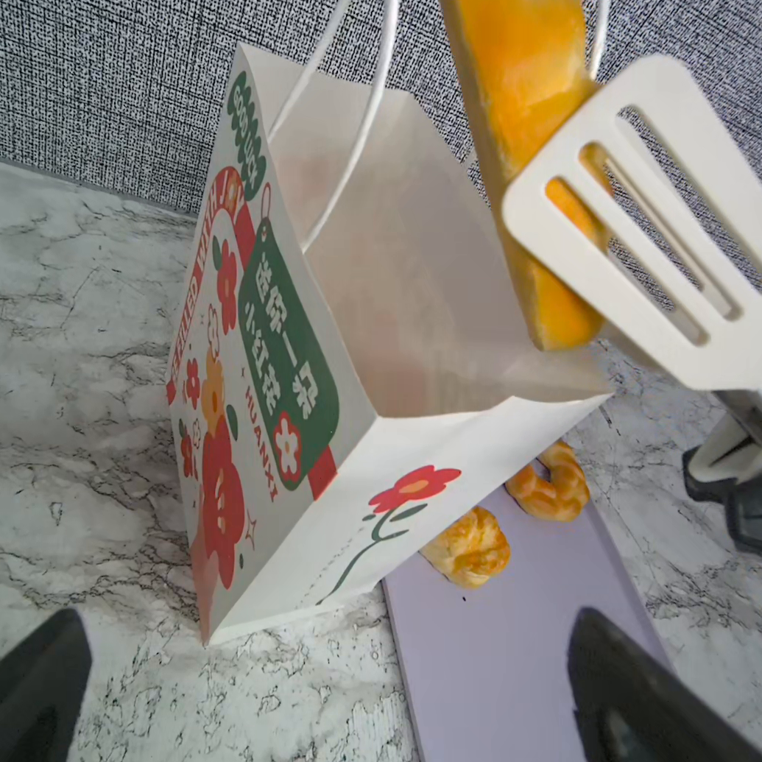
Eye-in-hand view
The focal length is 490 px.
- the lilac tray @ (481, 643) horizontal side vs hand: Right.
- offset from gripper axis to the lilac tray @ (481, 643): 13 cm right; 28 cm down.
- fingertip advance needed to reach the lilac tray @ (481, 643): 19 cm.
